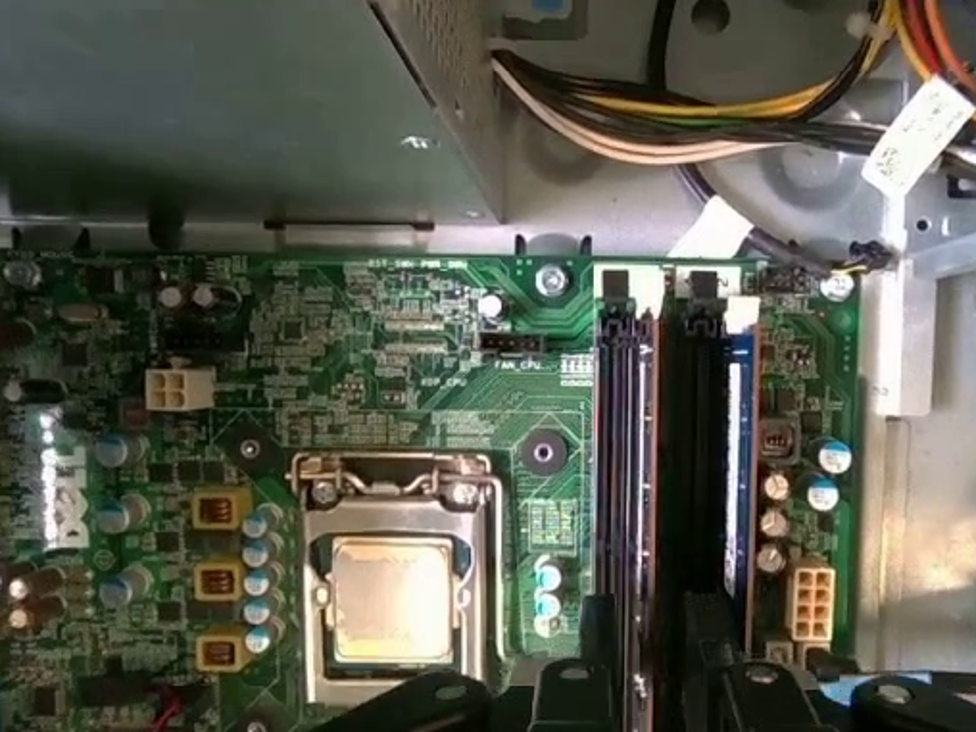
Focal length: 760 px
Measured across, the square silver processor socket comes to 3.0 cm.
The Euclidean distance from the square silver processor socket at pixel 390,581 to the motherboard at pixel 292,481 measures 3.5 cm.
By my estimate, the square silver processor socket is 19.1 cm from the camera.
